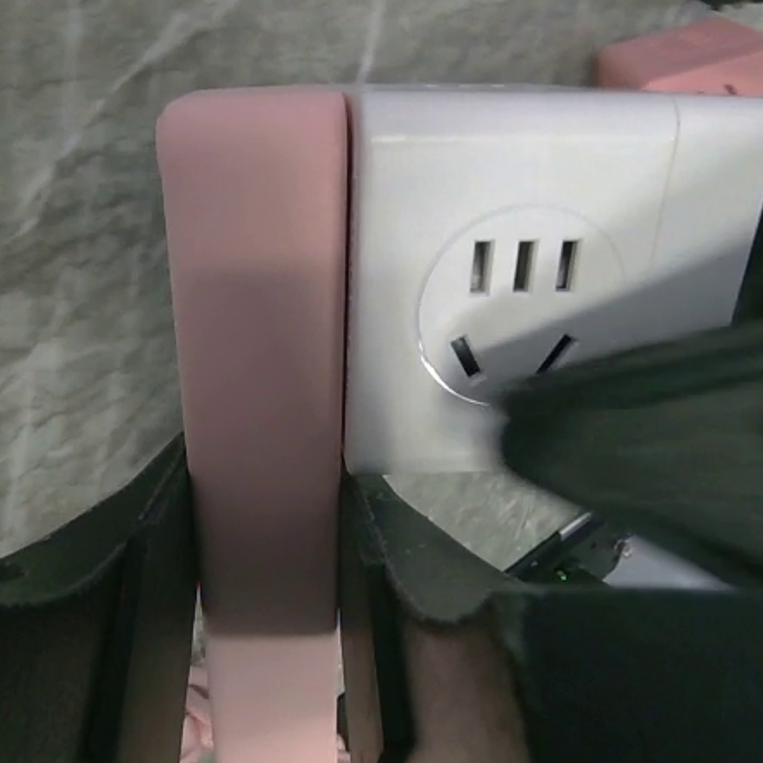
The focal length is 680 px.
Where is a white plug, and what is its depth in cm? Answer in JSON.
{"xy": [539, 230], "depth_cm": 9.3}
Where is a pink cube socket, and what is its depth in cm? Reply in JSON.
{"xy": [715, 56], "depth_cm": 28.0}
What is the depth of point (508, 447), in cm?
9.6
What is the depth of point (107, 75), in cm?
19.3
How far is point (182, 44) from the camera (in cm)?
20.3
